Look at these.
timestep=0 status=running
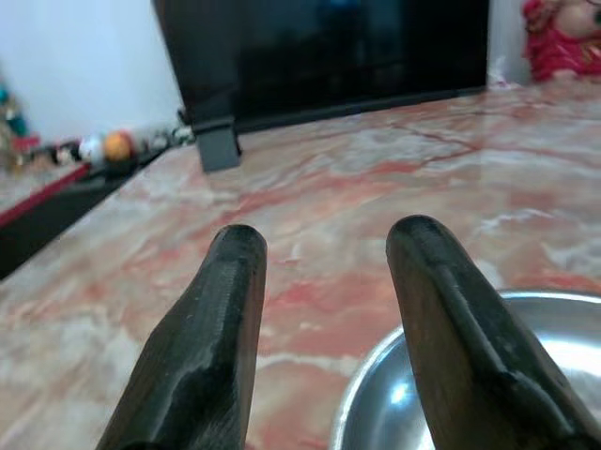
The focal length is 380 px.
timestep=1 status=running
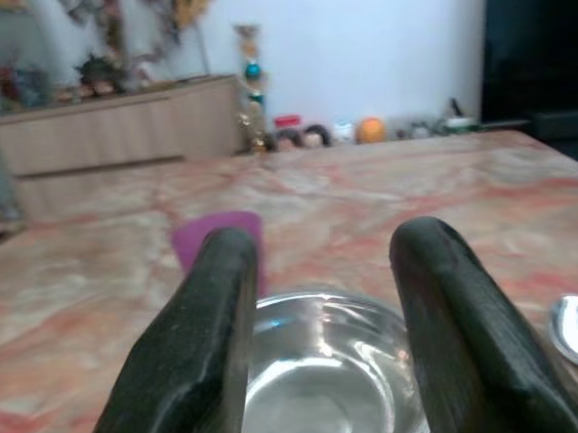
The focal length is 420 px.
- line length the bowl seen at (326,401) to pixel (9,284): 0.440 metres.
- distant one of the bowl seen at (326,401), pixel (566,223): Pixel (566,223).
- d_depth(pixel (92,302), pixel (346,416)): 0.190 metres.
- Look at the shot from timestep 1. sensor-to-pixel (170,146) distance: 1.111 metres.
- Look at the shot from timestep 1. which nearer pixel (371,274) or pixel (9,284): Pixel (371,274).
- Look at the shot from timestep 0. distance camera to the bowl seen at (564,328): 0.193 metres.
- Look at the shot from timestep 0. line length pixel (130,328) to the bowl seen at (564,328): 0.296 metres.
